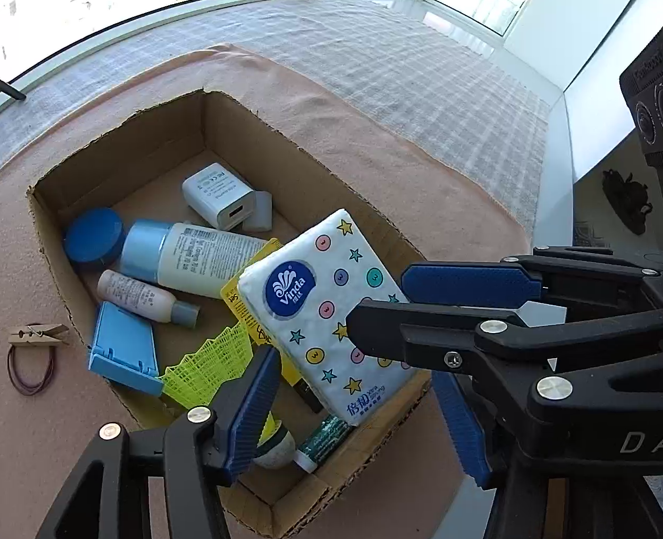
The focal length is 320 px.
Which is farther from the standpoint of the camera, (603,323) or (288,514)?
(288,514)

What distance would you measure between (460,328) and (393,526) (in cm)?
17.1

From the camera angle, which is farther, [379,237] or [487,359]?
[379,237]

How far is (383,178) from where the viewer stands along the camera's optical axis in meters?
0.310

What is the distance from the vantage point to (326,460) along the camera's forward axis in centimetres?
16.2

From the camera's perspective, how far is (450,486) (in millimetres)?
181

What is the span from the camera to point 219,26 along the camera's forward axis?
0.435 metres

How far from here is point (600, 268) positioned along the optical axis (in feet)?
0.300

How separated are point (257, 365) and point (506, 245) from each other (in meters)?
0.304

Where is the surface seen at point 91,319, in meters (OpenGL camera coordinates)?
(-0.141, -0.029, -0.149)

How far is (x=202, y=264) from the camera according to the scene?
0.606 ft

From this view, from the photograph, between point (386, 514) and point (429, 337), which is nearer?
point (429, 337)

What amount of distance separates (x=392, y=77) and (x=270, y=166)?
0.346 meters

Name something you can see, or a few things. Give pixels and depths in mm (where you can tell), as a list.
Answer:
- small pink bottle (145, 299): 175 mm
- blue flat case (126, 354): 134 mm
- white charger (218, 196): 208 mm
- blue round lid (92, 236): 184 mm
- rubber band (32, 370)
- pale blue cap (145, 251): 179 mm

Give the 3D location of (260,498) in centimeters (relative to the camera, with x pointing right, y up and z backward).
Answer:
(-4.5, -13.3, -15.2)

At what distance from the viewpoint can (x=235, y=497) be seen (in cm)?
12.2

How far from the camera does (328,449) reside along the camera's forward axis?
0.163m

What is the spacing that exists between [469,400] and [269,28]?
24.54 inches
